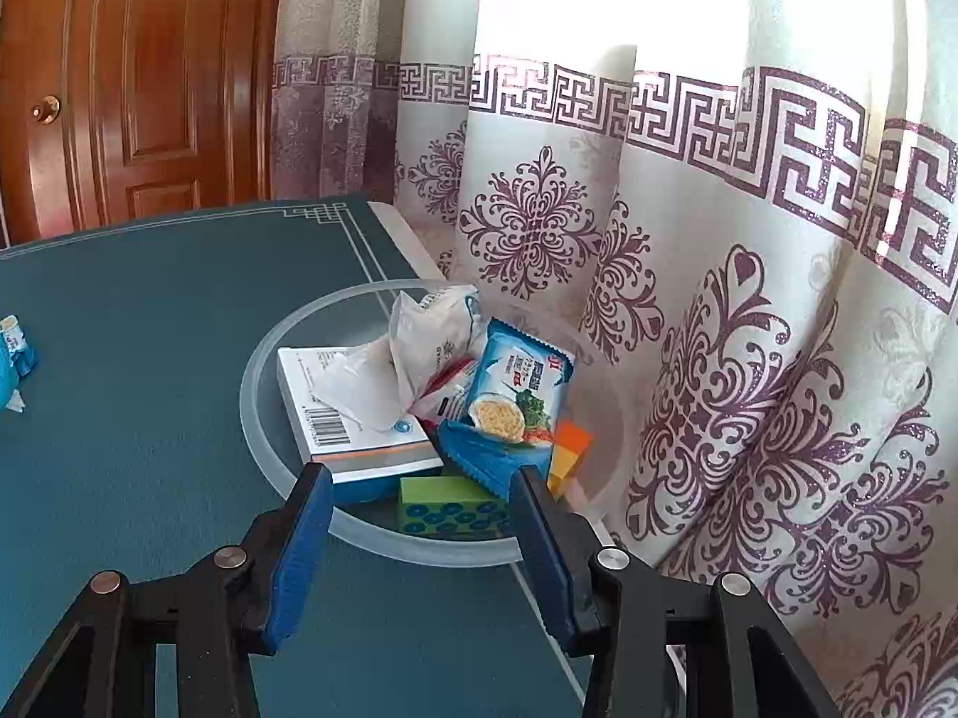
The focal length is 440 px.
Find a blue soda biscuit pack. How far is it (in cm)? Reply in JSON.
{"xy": [514, 402], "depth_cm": 20.2}
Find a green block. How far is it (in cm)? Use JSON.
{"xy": [435, 507], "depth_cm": 18.4}
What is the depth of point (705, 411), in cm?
14.9
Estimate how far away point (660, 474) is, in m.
0.176
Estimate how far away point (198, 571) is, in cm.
6.9
